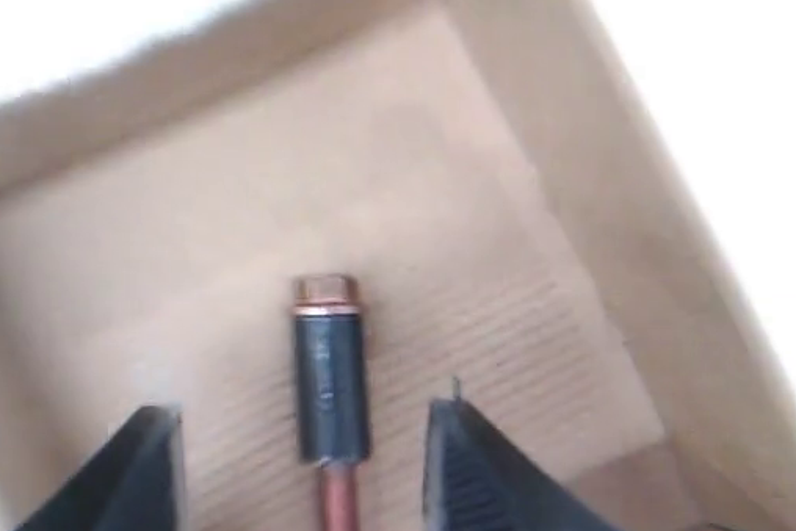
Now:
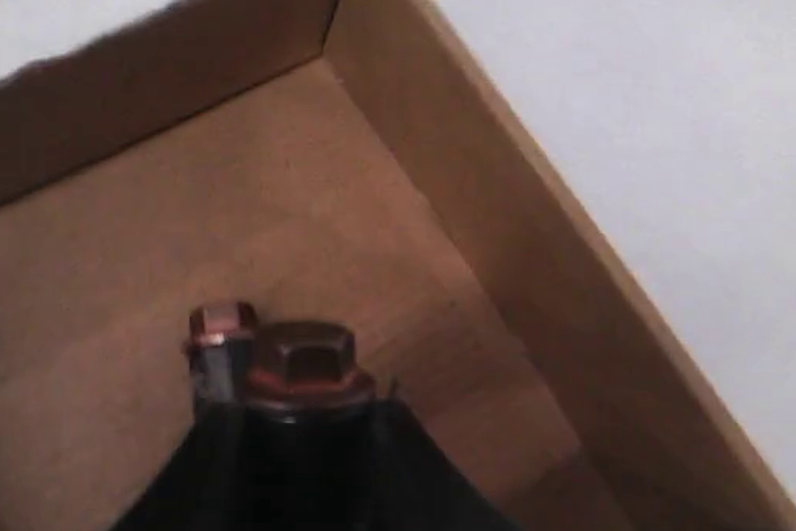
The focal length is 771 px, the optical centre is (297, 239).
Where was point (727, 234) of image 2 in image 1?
out of view
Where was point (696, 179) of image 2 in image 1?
out of view
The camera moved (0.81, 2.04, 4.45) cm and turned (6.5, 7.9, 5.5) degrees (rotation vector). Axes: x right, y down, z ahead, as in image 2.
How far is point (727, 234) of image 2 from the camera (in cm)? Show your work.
Match in image 1: out of view, so can't triangulate
Depth by eye ≈ 22.8 cm
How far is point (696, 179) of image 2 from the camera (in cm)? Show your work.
Match in image 1: out of view, so can't triangulate
Depth by eye ≈ 23.3 cm
